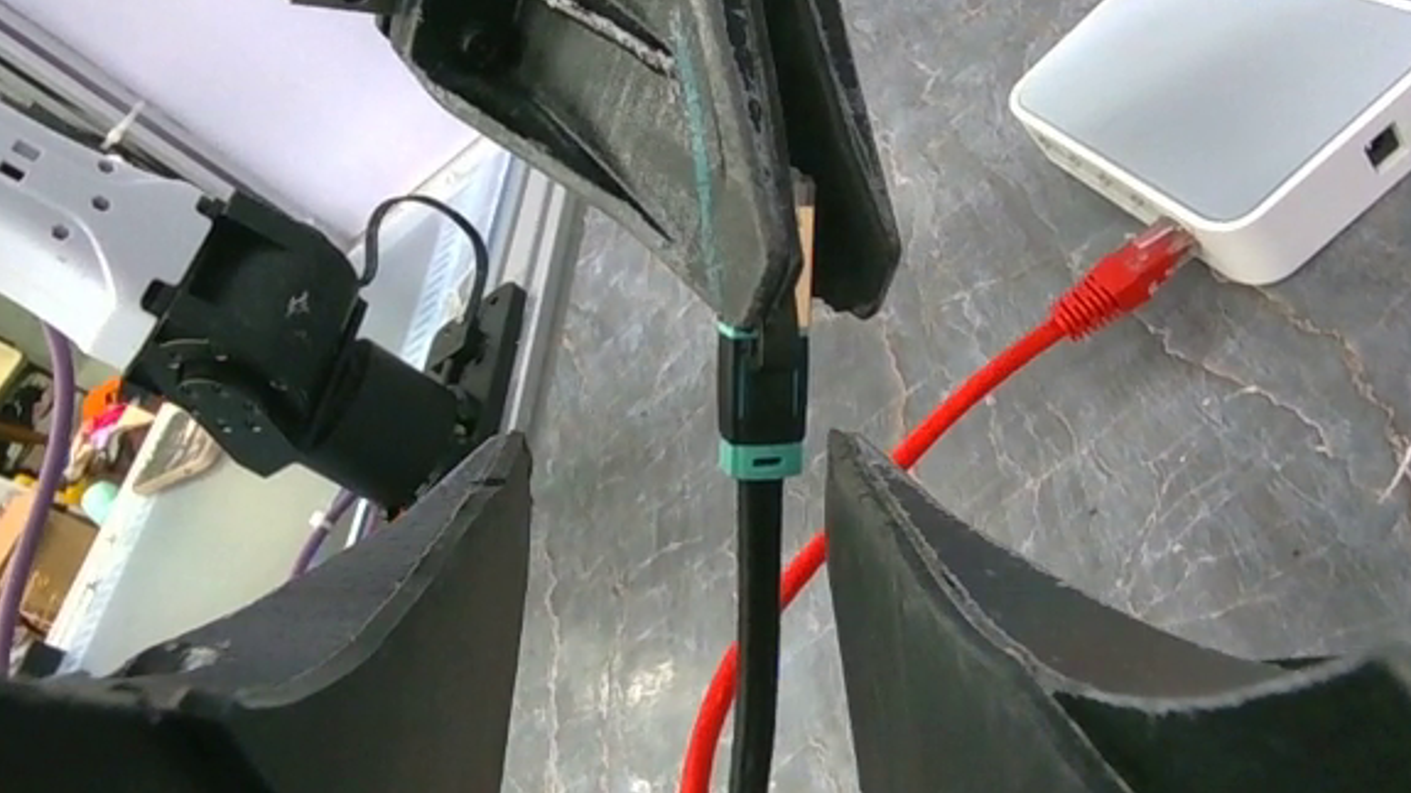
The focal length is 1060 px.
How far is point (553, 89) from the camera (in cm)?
16.8
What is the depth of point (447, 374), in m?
0.528
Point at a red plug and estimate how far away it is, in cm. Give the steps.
Location: (1130, 276)
Edge pixels: (1065, 334), (1179, 229)
Apparent span = sqrt((1179 - 1065)**2 + (334 - 229)**2) = 155 px
Real span ~ 3.7 cm
Distance = focal length * real span / apparent span = 1060 * 3.7 / 155 = 25.3 cm
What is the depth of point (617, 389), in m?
0.436
